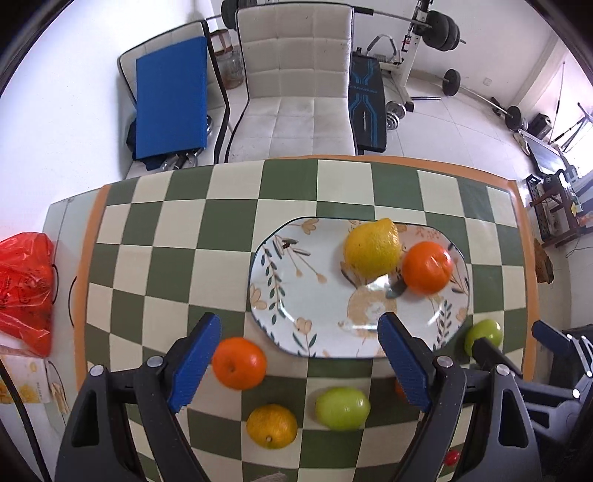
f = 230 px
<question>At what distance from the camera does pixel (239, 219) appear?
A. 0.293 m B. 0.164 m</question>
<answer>A</answer>
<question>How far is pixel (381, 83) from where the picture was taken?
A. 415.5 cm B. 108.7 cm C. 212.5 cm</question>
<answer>B</answer>
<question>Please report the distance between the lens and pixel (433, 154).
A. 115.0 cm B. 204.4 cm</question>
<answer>A</answer>
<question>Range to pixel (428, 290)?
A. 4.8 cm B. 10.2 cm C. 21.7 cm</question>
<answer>C</answer>
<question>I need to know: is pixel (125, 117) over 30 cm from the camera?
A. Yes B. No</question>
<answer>A</answer>
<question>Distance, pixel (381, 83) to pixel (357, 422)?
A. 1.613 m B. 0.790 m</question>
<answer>A</answer>
